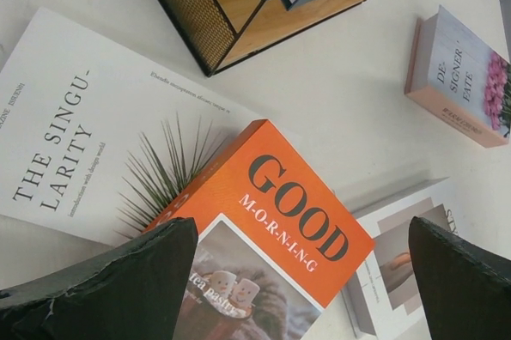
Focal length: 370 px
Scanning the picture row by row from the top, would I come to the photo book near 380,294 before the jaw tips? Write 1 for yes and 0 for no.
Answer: 0.
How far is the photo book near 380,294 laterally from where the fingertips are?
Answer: 96 mm right.
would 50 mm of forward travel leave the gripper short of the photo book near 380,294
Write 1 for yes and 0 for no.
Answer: 1
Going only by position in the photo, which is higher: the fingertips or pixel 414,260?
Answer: The fingertips.
